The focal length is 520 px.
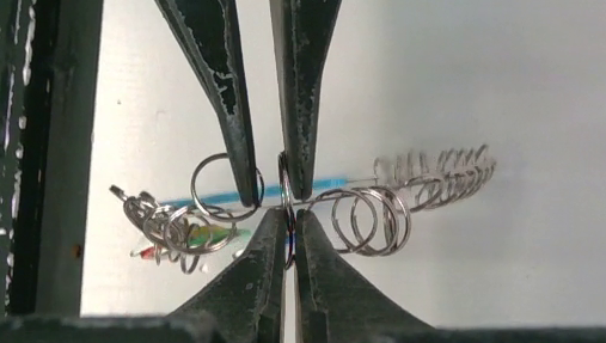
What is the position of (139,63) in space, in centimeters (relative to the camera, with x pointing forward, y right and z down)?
(31.0, -10.0, -6.6)

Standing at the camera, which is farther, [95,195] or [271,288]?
[95,195]

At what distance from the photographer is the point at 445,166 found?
310 mm

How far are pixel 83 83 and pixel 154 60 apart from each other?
0.160 ft

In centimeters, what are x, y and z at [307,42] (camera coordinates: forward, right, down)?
(12.1, 0.1, -3.1)

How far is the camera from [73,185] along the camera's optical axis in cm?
31.3

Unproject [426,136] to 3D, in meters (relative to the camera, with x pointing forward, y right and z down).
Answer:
(0.312, 0.074, -0.021)

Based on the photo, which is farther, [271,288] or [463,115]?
[463,115]

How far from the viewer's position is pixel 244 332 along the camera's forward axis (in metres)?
0.068

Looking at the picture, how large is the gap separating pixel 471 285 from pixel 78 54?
27.9 centimetres

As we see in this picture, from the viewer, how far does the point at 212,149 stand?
0.307 metres

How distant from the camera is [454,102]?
0.315 m

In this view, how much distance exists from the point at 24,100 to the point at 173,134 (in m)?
0.093

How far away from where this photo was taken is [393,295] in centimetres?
30.3

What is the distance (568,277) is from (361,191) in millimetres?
134

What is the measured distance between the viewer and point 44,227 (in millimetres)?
311

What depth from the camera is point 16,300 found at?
0.981 feet

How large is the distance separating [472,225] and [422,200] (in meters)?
0.034

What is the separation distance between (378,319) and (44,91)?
302 mm

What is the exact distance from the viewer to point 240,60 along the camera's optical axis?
125 millimetres

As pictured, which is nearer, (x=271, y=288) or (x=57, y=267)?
(x=271, y=288)
